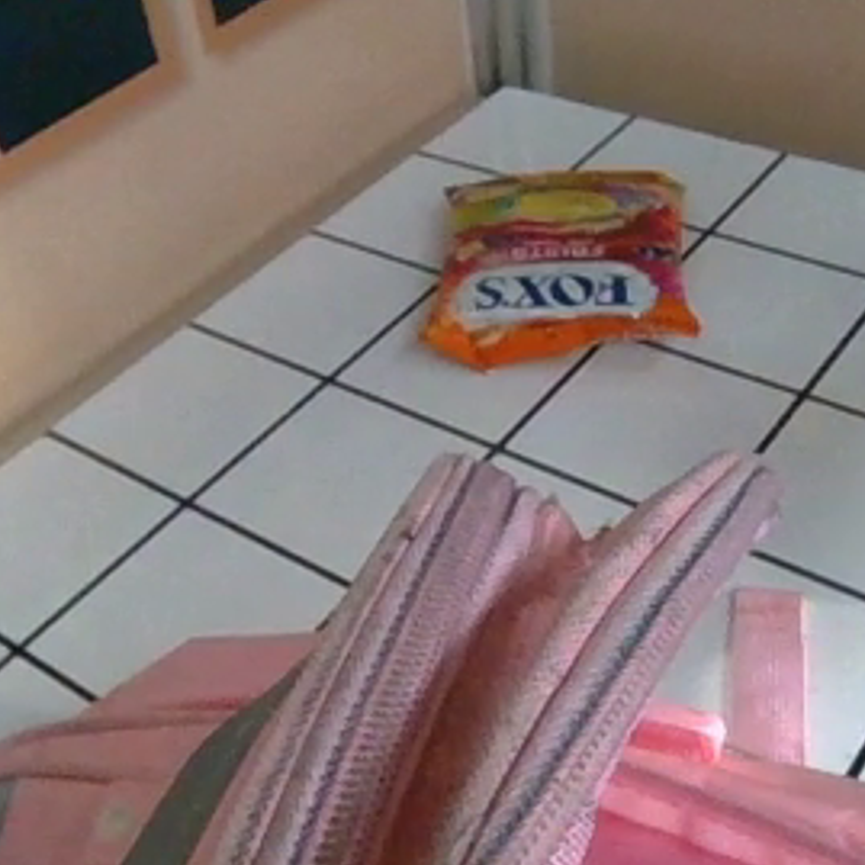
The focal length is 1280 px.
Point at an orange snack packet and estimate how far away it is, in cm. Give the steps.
Pixel: (564, 258)
Endpoints: (441, 280), (680, 248)
Span in the image = sqrt((680 - 441)**2 + (280 - 248)**2) = 241 px
Actual span ~ 12.0 cm
Depth = focal length * actual span / span in the image = 1280 * 12.0 / 241 = 63.7 cm
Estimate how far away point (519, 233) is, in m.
0.641
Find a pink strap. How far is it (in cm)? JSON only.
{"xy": [763, 654], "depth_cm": 47.3}
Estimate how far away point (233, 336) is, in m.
0.660
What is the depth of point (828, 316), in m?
0.615
